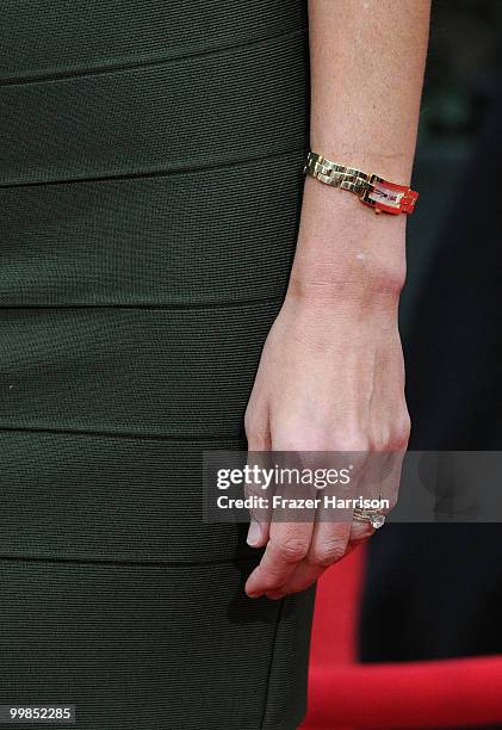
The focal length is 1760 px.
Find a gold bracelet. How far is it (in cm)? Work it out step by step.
Pixel: (363, 185)
Endpoints: (305, 161), (414, 206)
Size in the image = √((414 − 305)² + (206 − 161)²) = 118 px
Physical size ≈ 5.6 cm
Depth = focal length × physical size ÷ size in the image = 1760 × 5.6 ÷ 118 = 83.5 cm
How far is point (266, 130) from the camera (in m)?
0.85
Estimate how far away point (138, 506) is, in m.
0.87
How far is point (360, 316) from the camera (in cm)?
84.4
